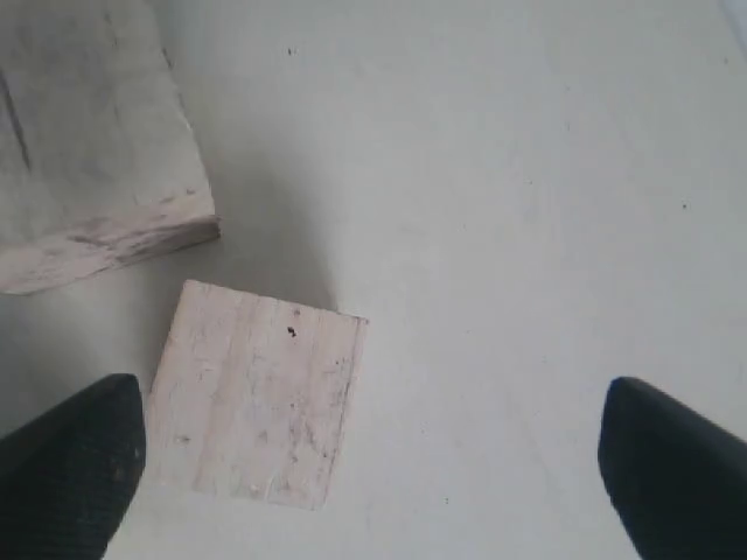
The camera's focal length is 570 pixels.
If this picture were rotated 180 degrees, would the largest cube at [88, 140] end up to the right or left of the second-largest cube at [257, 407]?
right
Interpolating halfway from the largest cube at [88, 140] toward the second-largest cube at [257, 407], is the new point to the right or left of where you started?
right
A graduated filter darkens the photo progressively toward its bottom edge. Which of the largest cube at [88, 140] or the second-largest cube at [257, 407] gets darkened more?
the second-largest cube
